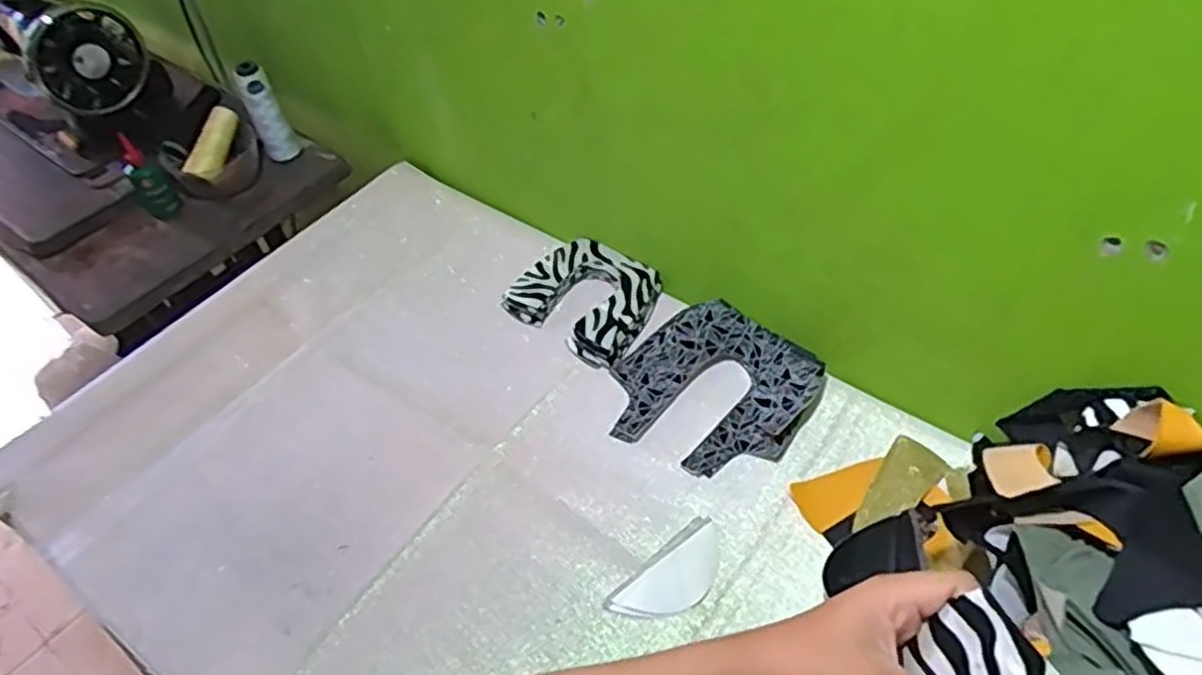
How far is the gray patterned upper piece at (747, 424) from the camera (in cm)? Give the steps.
Opposite edges: (620, 359), (782, 456)
Physical size: about 19.0 cm
Size in pixels = sqrt((782 - 620)^2 + (456 - 359)^2) = 189 px
Focal length: about 780 px
Distance from the camera = focal length * physical size / size in pixels = 780 * 19.0 / 189 = 78.4 cm
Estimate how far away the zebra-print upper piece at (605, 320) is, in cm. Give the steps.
Opposite edges: (534, 262), (643, 330)
Physical size: about 14.4 cm
Size in pixels = sqrt((643 - 534)^2 + (330 - 262)^2) = 128 px
Distance from the camera = focal length * physical size / size in pixels = 780 * 14.4 / 128 = 87.8 cm
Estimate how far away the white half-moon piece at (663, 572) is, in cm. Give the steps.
Opposite edges: (608, 611), (711, 519)
Physical size: about 11.9 cm
Size in pixels = sqrt((711 - 608)^2 + (611 - 519)^2) = 138 px
Distance from the camera = focal length * physical size / size in pixels = 780 * 11.9 / 138 = 67.3 cm
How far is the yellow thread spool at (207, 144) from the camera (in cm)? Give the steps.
Opposite edges: (233, 110), (198, 178)
Physical size: about 10.3 cm
Size in pixels = sqrt((233 - 198)^2 + (178 - 110)^2) = 76 px
Distance from the camera = focal length * physical size / size in pixels = 780 * 10.3 / 76 = 105.7 cm
